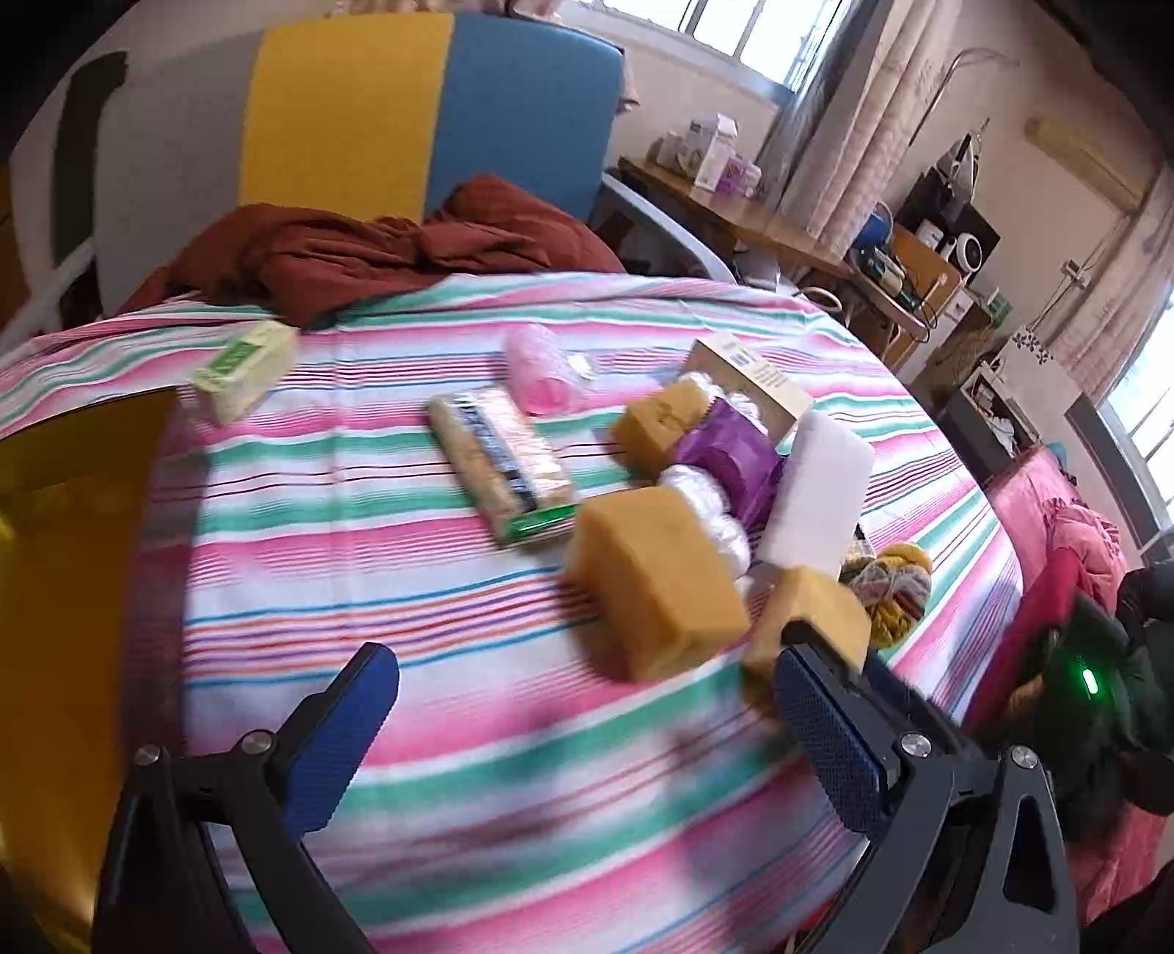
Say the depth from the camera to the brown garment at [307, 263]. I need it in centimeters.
25.2 cm
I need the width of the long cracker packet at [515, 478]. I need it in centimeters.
5.1 cm
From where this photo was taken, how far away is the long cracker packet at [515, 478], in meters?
0.222 m
